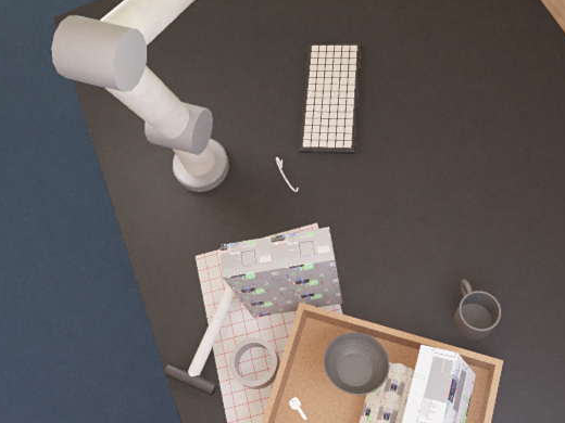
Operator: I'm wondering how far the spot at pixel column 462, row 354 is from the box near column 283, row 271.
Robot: Approximately 1.3 feet.
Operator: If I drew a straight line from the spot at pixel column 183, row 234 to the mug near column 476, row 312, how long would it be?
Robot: About 2.2 feet.
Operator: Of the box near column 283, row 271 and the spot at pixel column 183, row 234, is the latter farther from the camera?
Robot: Yes.
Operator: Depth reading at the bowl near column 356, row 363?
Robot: The camera is 4.1 feet from the bowl near column 356, row 363.
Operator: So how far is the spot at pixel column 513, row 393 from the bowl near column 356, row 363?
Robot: It comes to 1.0 feet.
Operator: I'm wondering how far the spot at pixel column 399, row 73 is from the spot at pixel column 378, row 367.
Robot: 2.3 feet
